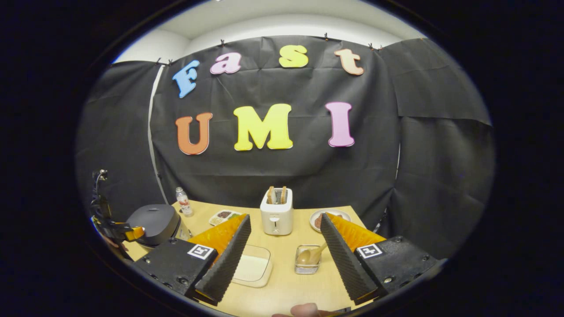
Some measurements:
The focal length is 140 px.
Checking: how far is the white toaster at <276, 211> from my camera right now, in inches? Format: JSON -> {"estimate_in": 19.4}
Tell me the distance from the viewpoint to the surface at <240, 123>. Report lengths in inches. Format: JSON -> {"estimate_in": 32.1}
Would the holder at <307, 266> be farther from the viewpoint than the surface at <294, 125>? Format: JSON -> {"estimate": false}
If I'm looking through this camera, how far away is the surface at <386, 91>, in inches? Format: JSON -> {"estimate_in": 28.3}
